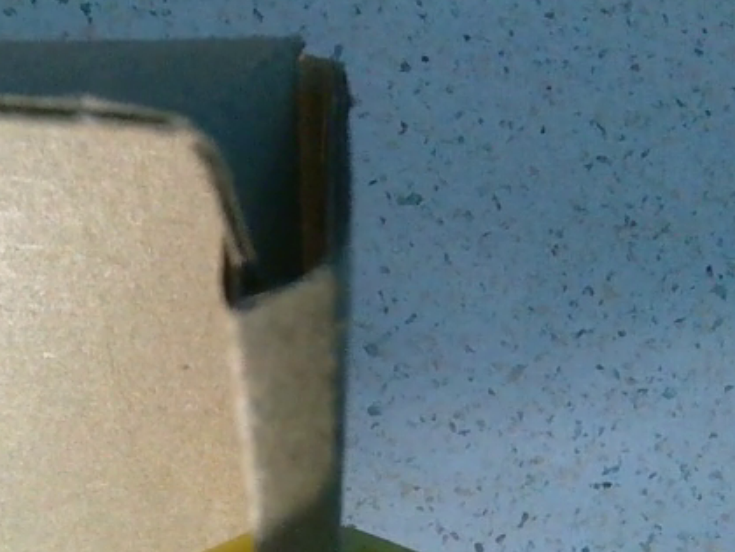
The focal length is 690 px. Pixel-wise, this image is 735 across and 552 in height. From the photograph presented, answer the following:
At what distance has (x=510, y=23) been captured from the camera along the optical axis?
211 mm

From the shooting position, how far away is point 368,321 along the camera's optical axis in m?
0.20

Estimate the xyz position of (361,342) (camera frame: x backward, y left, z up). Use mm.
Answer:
(-195, 2, -19)

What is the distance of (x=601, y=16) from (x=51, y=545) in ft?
0.68

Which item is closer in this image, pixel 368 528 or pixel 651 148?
pixel 368 528

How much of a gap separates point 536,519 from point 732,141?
0.431ft

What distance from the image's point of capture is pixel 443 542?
0.20 m

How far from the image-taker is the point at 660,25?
8.76 inches

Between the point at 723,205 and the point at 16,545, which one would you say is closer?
the point at 16,545

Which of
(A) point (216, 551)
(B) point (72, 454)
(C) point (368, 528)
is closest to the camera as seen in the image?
(A) point (216, 551)

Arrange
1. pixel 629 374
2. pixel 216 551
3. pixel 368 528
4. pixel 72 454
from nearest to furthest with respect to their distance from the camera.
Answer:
pixel 216 551, pixel 72 454, pixel 368 528, pixel 629 374

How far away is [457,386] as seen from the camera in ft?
0.66

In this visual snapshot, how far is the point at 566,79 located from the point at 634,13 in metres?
0.03

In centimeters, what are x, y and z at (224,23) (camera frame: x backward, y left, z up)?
(-19.2, 4.0, 7.1)

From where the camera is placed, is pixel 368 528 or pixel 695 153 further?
pixel 695 153

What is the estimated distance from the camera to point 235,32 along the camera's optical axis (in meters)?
0.19

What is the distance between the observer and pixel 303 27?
197mm

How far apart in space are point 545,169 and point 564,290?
0.04 meters

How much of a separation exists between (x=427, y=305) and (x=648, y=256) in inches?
2.79

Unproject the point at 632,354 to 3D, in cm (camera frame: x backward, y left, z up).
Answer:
(-21.3, -7.9, -2.4)

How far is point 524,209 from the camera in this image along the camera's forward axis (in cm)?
20.8

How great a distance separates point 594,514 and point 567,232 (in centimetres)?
8.4

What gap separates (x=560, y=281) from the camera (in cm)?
21.0
